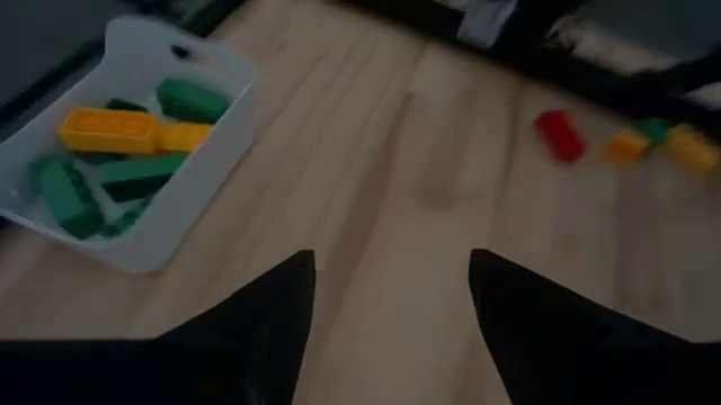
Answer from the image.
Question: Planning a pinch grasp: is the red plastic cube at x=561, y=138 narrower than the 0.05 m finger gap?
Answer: yes

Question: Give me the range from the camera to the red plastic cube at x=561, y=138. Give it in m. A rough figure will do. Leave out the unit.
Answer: 0.43

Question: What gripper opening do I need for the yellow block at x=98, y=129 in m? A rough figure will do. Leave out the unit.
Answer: 0.03

